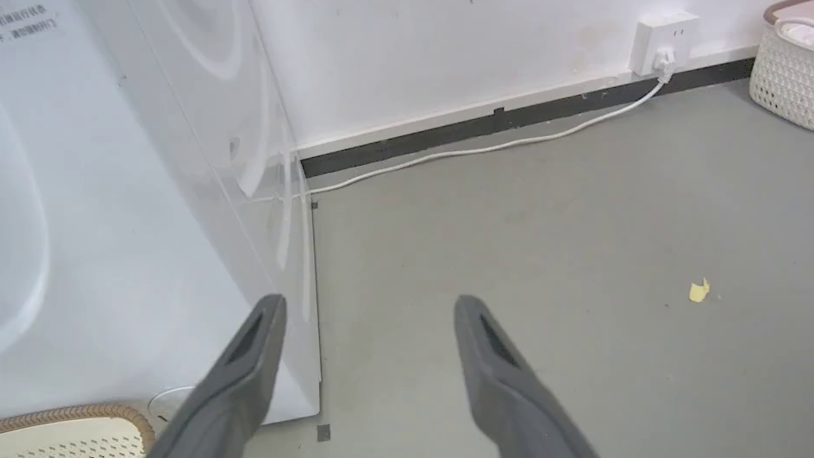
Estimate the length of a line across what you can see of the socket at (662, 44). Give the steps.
Physical span ≈ 11.2 cm
Edges: (633, 44), (694, 44)
Span in the image = 694 − 633 = 61 px
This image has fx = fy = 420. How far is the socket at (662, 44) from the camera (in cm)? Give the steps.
Depth = focal length × physical span / span in the image = 420 × 11.2 / 61 = 77.1 cm
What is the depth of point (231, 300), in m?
0.330
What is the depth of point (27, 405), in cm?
40.9
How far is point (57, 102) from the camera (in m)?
0.210
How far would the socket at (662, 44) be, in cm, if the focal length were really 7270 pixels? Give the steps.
Depth = focal length × physical span / span in the image = 7270 × 11.2 / 61 = 1334.8 cm
